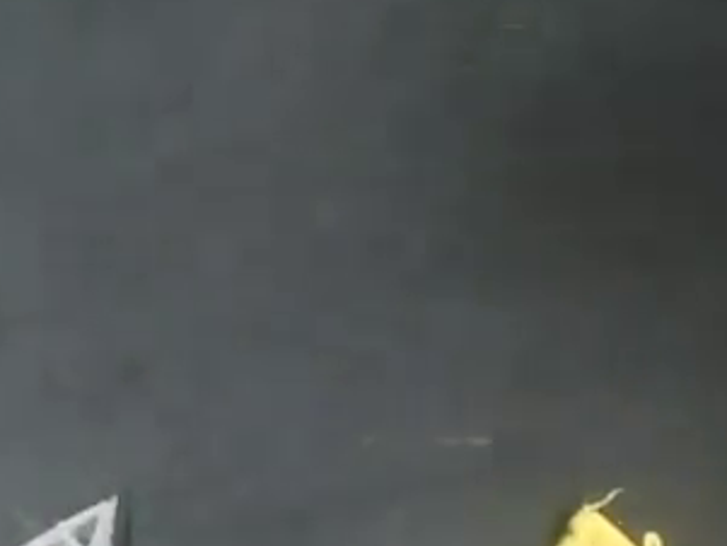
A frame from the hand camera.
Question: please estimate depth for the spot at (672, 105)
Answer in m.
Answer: 0.226 m

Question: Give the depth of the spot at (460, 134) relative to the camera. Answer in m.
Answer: 0.225 m

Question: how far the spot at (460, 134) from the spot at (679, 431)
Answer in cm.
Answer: 7.8 cm

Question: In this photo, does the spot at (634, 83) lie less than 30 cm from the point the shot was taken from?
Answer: Yes

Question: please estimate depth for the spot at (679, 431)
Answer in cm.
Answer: 23.6 cm

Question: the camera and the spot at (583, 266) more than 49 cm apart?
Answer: No

